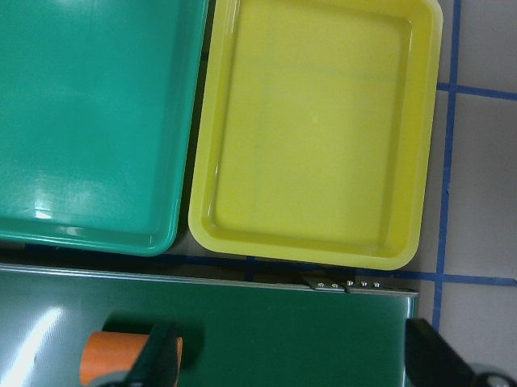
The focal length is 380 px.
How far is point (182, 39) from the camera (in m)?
0.429
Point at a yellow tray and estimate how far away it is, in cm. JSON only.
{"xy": [315, 132], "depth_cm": 44.8}
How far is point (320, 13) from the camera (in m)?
0.450
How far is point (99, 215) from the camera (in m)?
0.418
